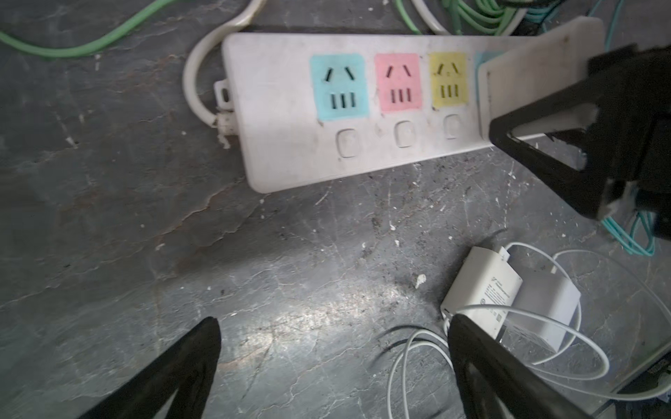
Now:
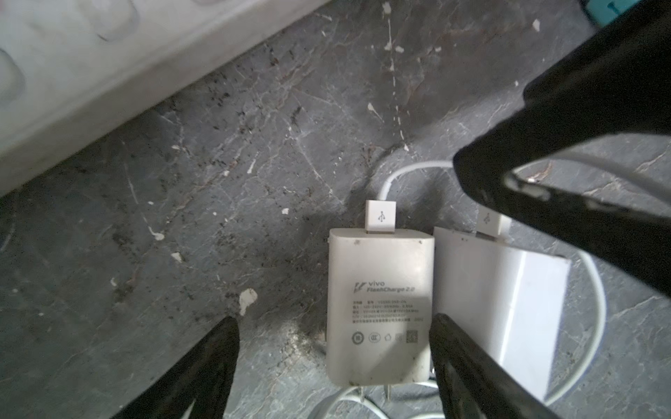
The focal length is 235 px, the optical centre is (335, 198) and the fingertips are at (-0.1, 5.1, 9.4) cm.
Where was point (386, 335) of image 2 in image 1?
[491, 310]
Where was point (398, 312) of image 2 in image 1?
[500, 302]
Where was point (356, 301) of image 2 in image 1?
[490, 285]
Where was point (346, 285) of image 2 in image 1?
[490, 276]
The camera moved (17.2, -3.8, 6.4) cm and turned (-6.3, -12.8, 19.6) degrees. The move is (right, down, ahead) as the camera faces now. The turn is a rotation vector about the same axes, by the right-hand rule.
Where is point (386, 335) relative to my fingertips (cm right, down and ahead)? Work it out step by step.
Same point in image 1: (491, 310)
Lens distortion: small
With the camera's turn undone = (491, 310) rotated by (6.3, 12.8, -19.6) degrees = (605, 223)
Disparity in x = 605 - 386 = 219 px
Pixels from centre = 605 - 335 = 270 px
Depth = (focal length × move right - pixels from centre × move ahead) / disparity = (235 × 17.2 - 270 × 6.4) / 219 = (4042 - 1728) / 219 = 2314 / 219 = 10.6 cm
Right of the camera ≈ 2.3 cm
Down from the camera ≈ 5.8 cm
From the fingertips = (right, down, depth) - fingertips = (2.3, 5.8, 10.6) - (-0.1, 5.1, 9.4) = (2.4, 0.7, 1.2) cm
Between the fingers? maybe
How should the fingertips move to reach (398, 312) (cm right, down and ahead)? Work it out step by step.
Same point in image 1: (500, 302)
Lens distortion: small
With the camera's turn undone = (500, 302) rotated by (6.3, 12.8, -19.6) degrees = (615, 211)
Disparity in x = 615 - 398 = 217 px
Pixels from centre = 615 - 335 = 280 px
Depth = (focal length × move right - pixels from centre × move ahead) / disparity = (235 × 17.2 - 280 × 6.4) / 217 = (4042 - 1792) / 217 = 2250 / 217 = 10.4 cm
Right of the camera ≈ 2.8 cm
Down from the camera ≈ 4.7 cm
From the fingertips = (right, down, depth) - fingertips = (2.8, 4.7, 10.4) - (-0.1, 5.1, 9.4) = (2.9, -0.4, 1.0) cm
Between the fingers? maybe
